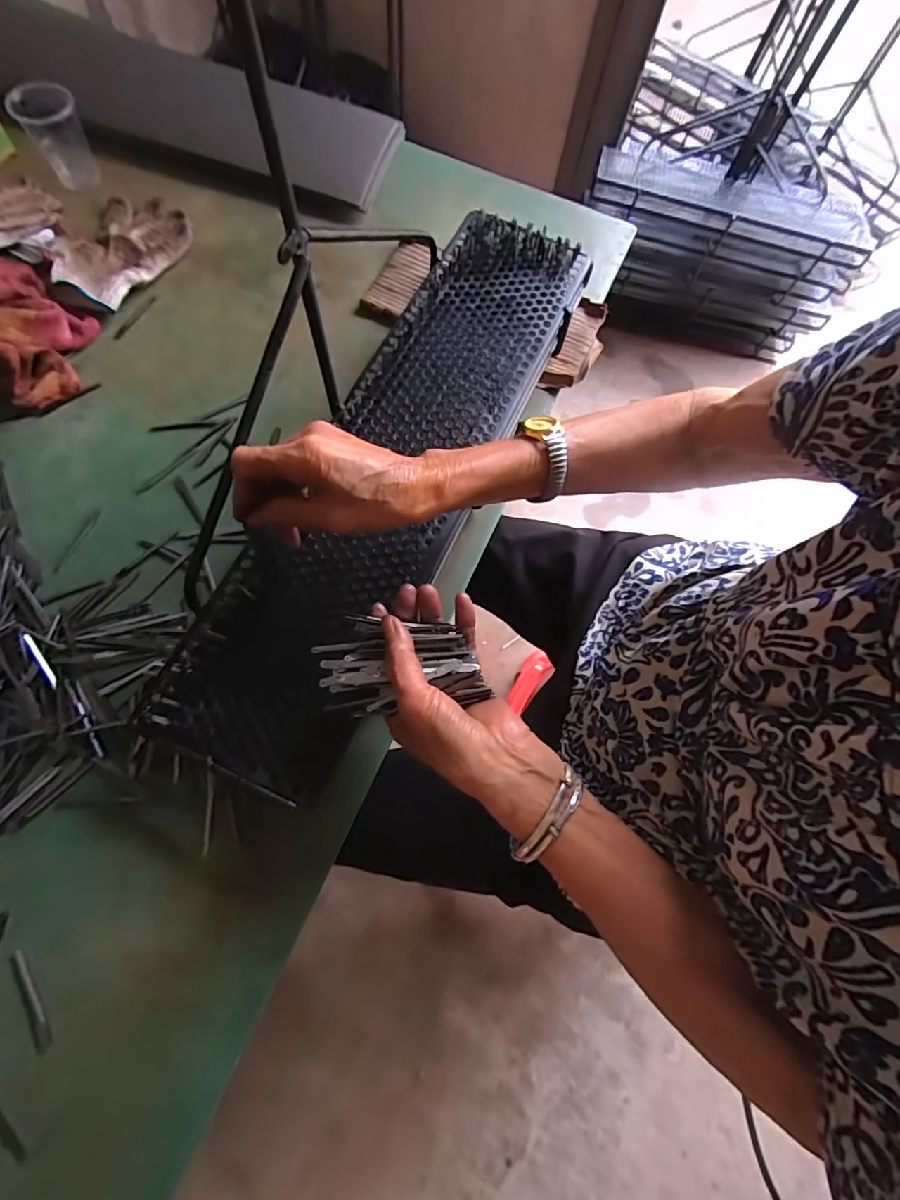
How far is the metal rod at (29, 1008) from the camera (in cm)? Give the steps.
Edge pixels: (14, 951), (45, 1052)
True size ≈ 7.4 cm
Size in pixels = √((45 − 14)² + (1052 − 951)²) = 106 px
Focal length ≈ 500 px
Distance from the camera = focal length × true size ÷ size in pixels = 500 × 7.4 ÷ 106 = 34.9 cm
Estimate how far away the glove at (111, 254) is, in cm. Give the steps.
Edge pixels: (67, 303), (181, 211)
True size ≈ 16.7 cm
Size in pixels = √((181 − 67)² + (303 − 211)²) = 146 px
Distance from the camera = focal length × true size ÷ size in pixels = 500 × 16.7 ÷ 146 = 57.2 cm
